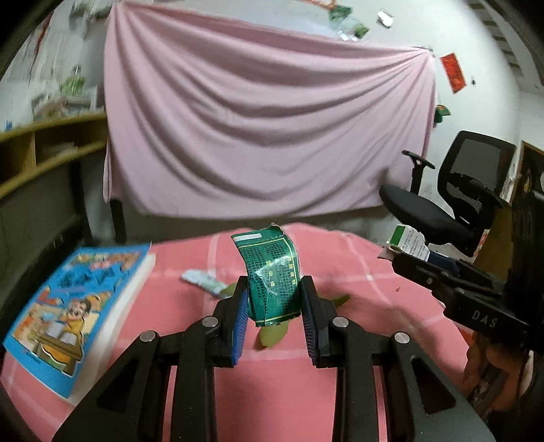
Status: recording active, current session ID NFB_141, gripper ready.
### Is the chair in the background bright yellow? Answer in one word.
No

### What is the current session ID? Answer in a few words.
NFB_141

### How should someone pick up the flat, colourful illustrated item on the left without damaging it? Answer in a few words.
Lift it gently, without bending it

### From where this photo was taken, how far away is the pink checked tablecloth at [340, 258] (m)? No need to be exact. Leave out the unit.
0.29

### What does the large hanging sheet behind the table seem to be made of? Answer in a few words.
Fabric

